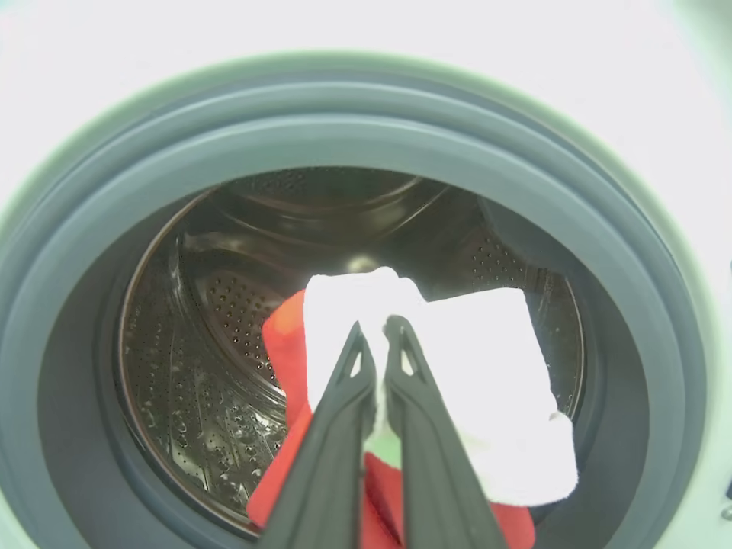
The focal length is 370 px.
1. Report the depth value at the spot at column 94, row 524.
I'd say 18.6 cm.
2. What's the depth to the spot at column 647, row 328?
About 13.6 cm.
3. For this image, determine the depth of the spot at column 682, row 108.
About 11.0 cm.
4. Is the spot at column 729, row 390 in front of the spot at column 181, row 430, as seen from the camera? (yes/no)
Yes
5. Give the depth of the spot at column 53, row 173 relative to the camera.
That's 12.8 cm.
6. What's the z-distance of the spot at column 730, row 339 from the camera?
It's roughly 13.1 cm from the lens.
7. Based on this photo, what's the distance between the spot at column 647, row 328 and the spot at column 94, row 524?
The distance is about 28.0 cm.
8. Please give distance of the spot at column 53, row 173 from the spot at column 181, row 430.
Approximately 19.5 cm.
